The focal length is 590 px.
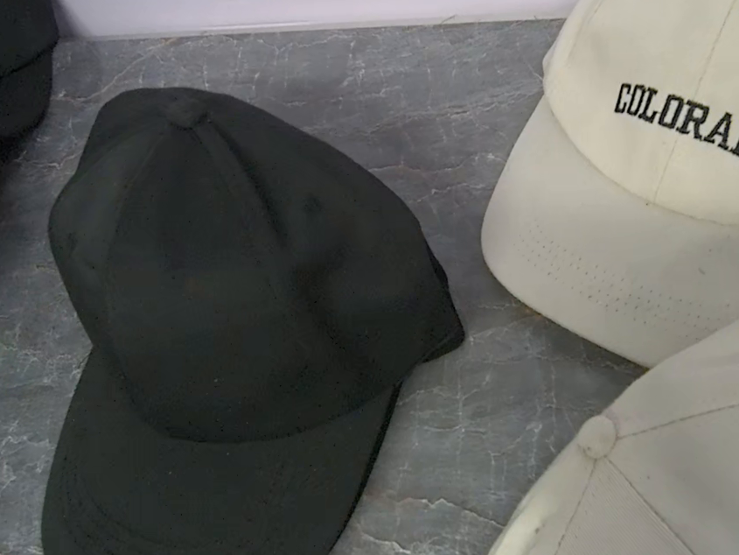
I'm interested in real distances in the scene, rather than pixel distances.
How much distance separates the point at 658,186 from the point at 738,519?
0.162m

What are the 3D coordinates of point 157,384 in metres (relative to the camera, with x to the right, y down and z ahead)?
(-0.093, 0.044, 0.270)

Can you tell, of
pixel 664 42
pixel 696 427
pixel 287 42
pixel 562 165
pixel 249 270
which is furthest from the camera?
pixel 287 42

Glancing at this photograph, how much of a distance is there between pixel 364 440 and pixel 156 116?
0.168 meters

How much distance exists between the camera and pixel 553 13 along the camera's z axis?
15.76 inches

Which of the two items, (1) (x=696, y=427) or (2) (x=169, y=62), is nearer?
(1) (x=696, y=427)

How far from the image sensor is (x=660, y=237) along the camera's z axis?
27.6 cm

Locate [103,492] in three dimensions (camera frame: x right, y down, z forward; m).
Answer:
(-0.130, 0.099, 0.301)

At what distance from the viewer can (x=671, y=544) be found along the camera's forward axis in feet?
0.557

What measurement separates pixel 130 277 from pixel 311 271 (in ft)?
0.240

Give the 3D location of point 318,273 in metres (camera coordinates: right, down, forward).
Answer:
(-0.021, -0.002, 0.255)

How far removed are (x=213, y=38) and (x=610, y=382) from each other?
40.4cm

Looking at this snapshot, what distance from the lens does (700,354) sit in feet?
0.639

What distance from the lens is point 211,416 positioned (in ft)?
0.895

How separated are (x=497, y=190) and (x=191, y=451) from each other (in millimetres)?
210

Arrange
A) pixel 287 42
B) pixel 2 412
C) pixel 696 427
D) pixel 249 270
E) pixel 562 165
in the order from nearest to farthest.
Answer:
1. pixel 696 427
2. pixel 249 270
3. pixel 562 165
4. pixel 2 412
5. pixel 287 42

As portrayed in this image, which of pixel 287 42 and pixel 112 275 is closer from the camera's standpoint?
pixel 112 275

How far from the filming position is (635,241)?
0.921ft

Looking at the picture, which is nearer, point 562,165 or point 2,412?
point 562,165

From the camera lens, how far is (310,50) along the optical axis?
1.489 feet

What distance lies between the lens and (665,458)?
18.3 cm

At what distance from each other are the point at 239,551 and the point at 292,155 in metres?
0.165

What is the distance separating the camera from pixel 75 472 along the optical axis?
1.038ft
